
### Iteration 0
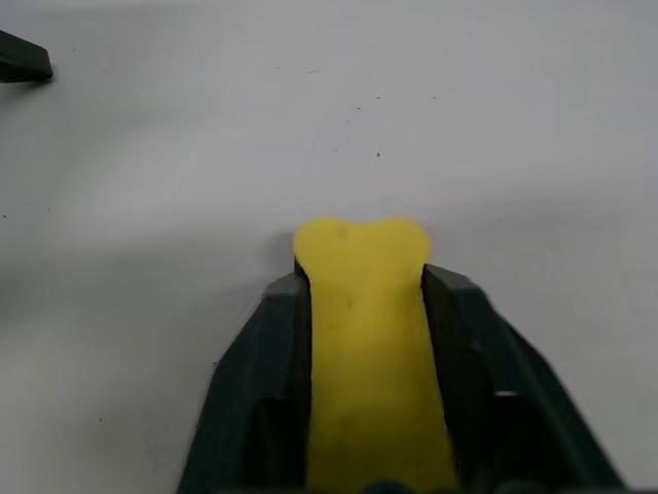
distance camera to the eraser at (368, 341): 8.9 cm
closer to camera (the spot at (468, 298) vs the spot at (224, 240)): the spot at (468, 298)
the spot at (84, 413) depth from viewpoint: 9.2 cm

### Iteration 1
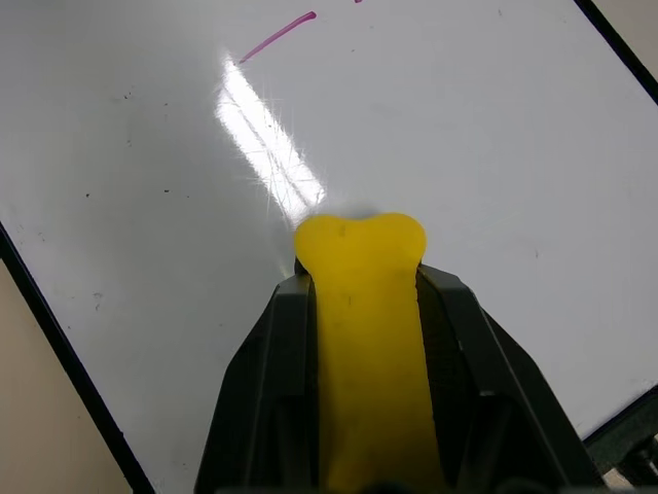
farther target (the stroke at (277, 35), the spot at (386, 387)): the stroke at (277, 35)
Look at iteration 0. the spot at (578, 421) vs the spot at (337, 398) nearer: the spot at (578, 421)
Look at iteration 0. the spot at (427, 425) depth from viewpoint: 7.9 cm
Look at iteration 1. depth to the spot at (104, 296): 11.0 cm
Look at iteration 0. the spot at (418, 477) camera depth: 7.5 cm
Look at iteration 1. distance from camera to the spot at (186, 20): 12.5 cm
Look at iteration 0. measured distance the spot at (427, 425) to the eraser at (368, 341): 2.0 cm
